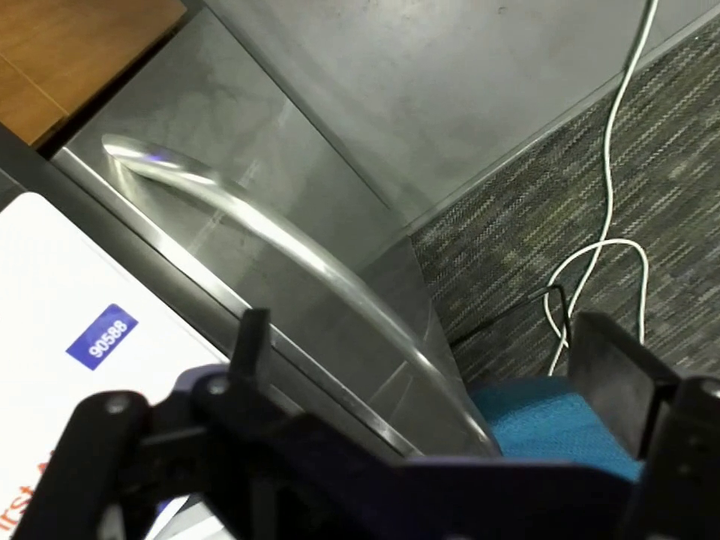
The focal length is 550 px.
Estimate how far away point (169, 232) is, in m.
0.381
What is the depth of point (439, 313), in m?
1.489
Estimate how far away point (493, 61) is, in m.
1.128
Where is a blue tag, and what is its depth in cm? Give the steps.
Position in the image: (102, 337)
Endpoints: (78, 362), (126, 312)
Apparent size = √((126 − 78)² + (362 − 312)²) = 69 px
Physical size ≈ 3.7 cm
Depth = focal length × physical size / apparent size = 550 × 3.7 / 69 = 29.5 cm
